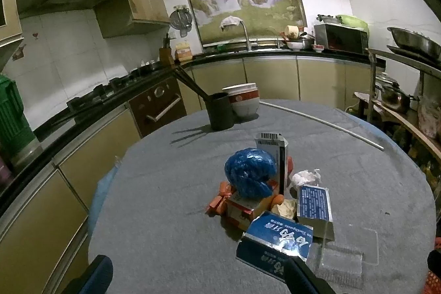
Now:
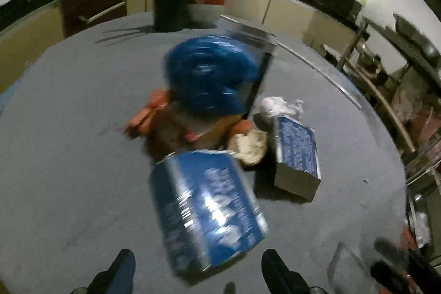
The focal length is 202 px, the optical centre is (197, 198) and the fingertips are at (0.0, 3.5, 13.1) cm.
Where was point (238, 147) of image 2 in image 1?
[279, 213]
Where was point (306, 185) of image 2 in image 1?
[322, 228]
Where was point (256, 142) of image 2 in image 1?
[290, 208]
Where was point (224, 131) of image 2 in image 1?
[267, 205]
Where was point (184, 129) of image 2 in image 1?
[244, 208]
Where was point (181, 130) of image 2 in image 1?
[242, 209]
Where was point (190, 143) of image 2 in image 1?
[249, 215]
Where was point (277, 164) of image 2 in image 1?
[298, 218]
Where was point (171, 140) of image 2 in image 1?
[239, 216]
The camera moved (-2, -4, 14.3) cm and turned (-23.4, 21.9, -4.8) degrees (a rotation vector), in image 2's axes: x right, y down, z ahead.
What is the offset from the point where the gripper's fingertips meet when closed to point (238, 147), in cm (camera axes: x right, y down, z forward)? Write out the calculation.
Same point in image 1: (279, 213)
Lens distortion: too large to triangulate
Estimated depth ≈ 16.4 cm
Right of the camera ≈ 3.5 cm
Down from the camera ≈ -4.3 cm
From the fingertips = (right, down, depth) - fingertips = (3.5, -4.3, 16.4) - (0.0, 3.5, 13.1) = (3.5, -7.8, 3.3) cm
Between the fingers? no
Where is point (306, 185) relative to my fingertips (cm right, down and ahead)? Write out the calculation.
Same point in image 1: (322, 228)
Lens distortion: too large to triangulate
Estimated depth ≈ 16.0 cm
Right of the camera ≈ 9.7 cm
Down from the camera ≈ -1.2 cm
From the fingertips = (right, down, depth) - fingertips = (9.7, -1.2, 16.0) - (0.0, 3.5, 13.1) = (9.7, -4.7, 2.9) cm
Between the fingers? no
